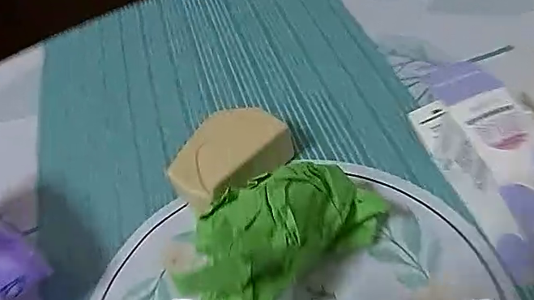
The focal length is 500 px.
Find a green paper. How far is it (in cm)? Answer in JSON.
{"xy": [261, 235], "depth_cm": 18.1}
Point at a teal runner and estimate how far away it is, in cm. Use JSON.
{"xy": [266, 33], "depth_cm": 32.5}
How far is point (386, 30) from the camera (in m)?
0.318
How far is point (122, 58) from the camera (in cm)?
32.5
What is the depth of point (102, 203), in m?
0.254
